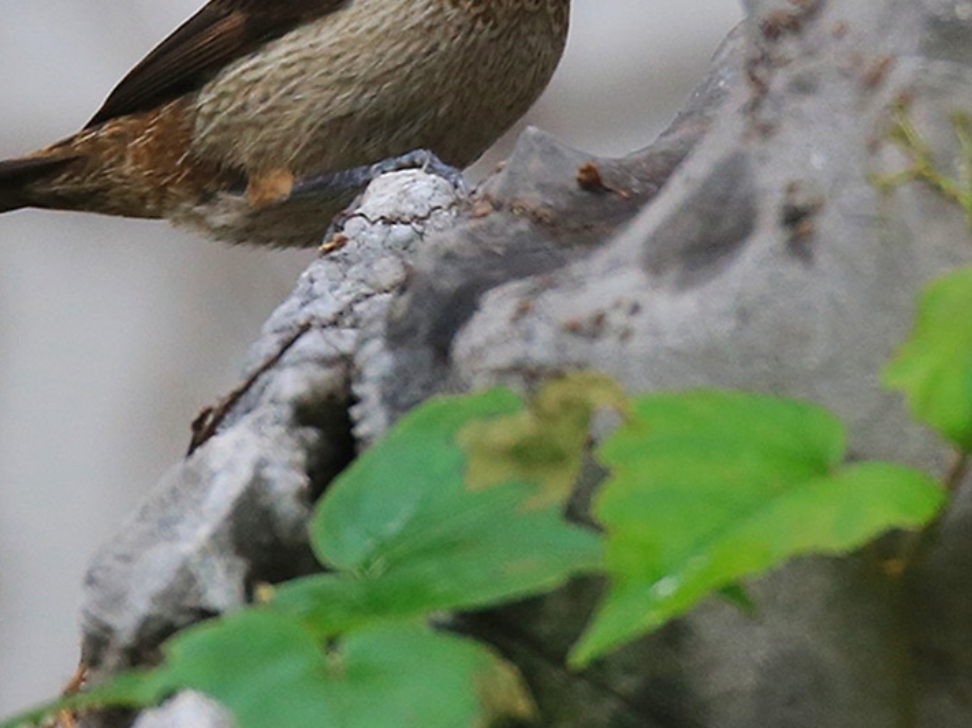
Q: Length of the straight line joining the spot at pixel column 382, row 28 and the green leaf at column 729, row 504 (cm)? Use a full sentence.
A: The estimated distance from the green leaf at column 729, row 504 to the spot at pixel column 382, row 28 is 24.4 cm.
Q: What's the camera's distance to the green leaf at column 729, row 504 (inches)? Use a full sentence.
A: The range from the camera to the green leaf at column 729, row 504 is 13.0 in.
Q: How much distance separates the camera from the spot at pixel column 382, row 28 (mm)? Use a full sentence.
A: In this image, the depth of the spot at pixel column 382, row 28 is roughly 558 mm.
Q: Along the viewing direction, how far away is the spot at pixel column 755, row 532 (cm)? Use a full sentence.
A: The distance between the lens and the spot at pixel column 755, row 532 is 32.5 cm.
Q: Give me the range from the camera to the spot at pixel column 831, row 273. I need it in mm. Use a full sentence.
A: Along the camera's viewing axis, the spot at pixel column 831, row 273 is 367 mm out.
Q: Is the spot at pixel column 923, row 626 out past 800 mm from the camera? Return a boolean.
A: false
